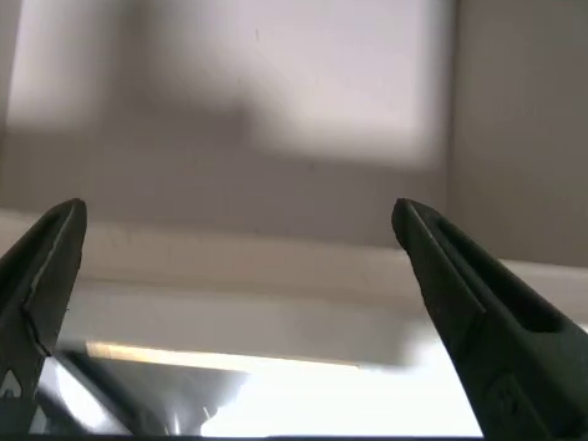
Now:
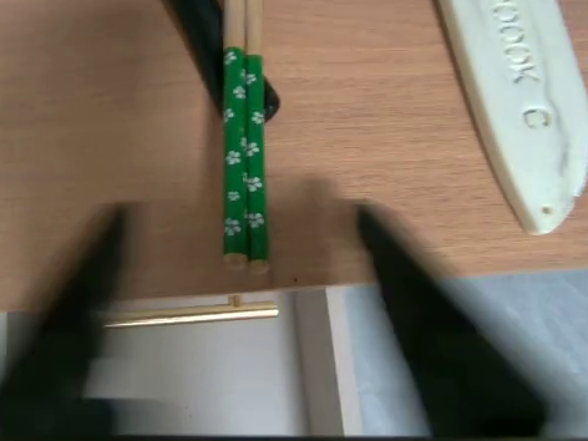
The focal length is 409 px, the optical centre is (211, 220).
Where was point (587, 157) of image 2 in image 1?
out of view
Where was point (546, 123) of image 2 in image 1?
out of view
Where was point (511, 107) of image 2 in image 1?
out of view
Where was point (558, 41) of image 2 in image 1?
out of view
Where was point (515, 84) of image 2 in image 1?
out of view
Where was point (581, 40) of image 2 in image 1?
out of view
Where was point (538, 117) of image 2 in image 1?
out of view
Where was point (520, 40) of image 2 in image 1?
out of view
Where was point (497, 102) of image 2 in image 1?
out of view
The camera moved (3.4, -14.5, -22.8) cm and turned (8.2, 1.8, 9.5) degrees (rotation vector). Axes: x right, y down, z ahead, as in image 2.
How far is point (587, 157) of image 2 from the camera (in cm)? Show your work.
In image 1: out of view, so can't triangulate
Depth ≈ 14.6 cm
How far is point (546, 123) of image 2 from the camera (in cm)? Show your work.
In image 1: out of view, so can't triangulate
Depth ≈ 14.9 cm
